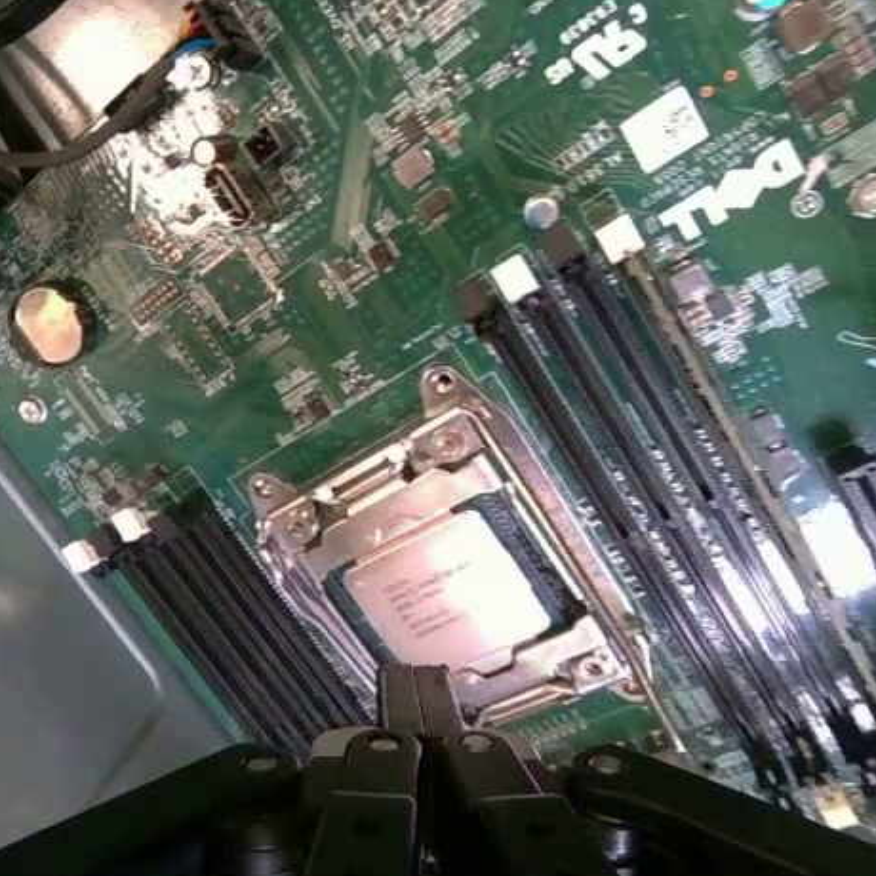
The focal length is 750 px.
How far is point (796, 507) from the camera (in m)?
0.168
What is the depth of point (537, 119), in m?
0.153
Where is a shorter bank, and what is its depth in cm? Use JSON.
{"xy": [216, 600], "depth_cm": 21.5}
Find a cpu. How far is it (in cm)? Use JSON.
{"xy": [457, 591], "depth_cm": 18.9}
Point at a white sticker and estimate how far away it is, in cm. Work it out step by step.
Position in the image: (667, 130)
Edges: (649, 105), (680, 155)
Size in the image = sqrt((680 - 649)**2 + (155 - 105)**2) = 59 px
Real size ~ 1.2 cm
Distance from the camera = focal length * real size / size in the image = 750 * 1.2 / 59 = 15.3 cm
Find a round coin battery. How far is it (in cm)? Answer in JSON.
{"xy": [50, 324], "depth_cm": 19.3}
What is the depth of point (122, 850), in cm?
8.1
